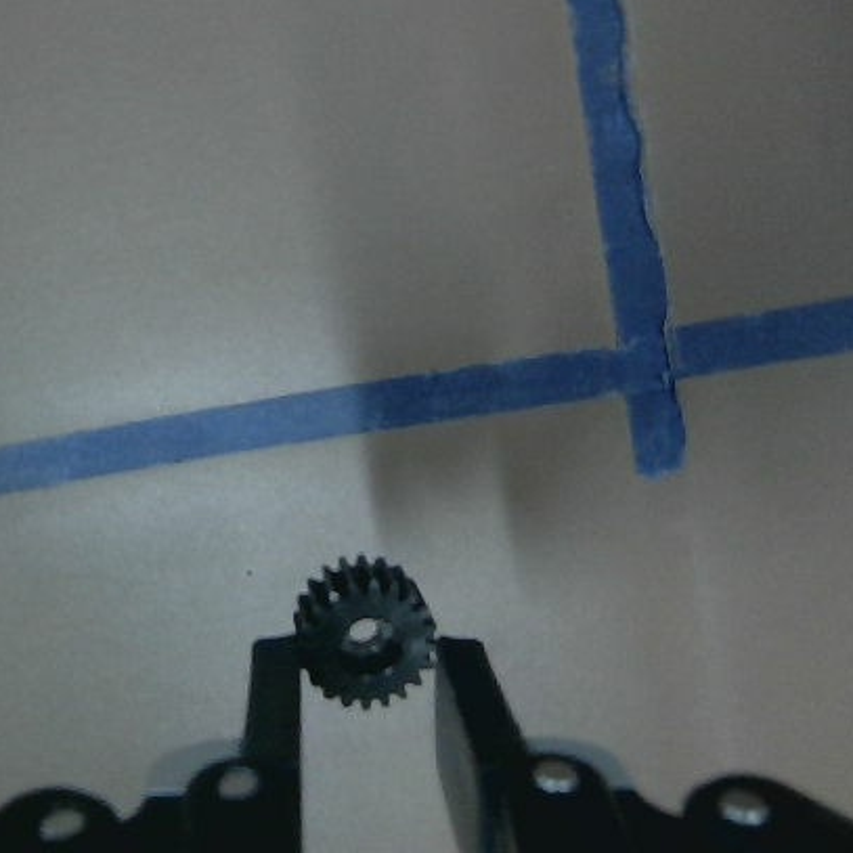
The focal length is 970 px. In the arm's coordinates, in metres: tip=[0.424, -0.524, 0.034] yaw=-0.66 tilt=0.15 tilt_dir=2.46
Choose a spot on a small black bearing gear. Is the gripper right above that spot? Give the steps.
Small black bearing gear: pixel (363, 633)
Going straight down, the gripper lands at: (367, 700)
Gap right in the picture ~ -0.001 m
Gap up in the picture ~ 0.008 m
Picture right, in the arm's axes = (cos(yaw), sin(yaw)) = (cos(-0.66), sin(-0.66)) = (0.790, -0.613)
Picture up, in the arm's axes = (-sin(yaw), cos(yaw)) = (0.613, 0.790)
Move = gap right * picture right + gap up * picture up = -0.001 * (0.790, -0.613) + 0.008 * (0.613, 0.790) = (0.004, 0.007) m
Goal = tip + move = (0.424, -0.524) + (0.004, 0.007) = (0.428, -0.517) m
Length of the move = sqrt(0.004**2 + 0.007**2) = 0.008 m
Lined up (within 0.02 m)? 0.008 < 0.02, so yes
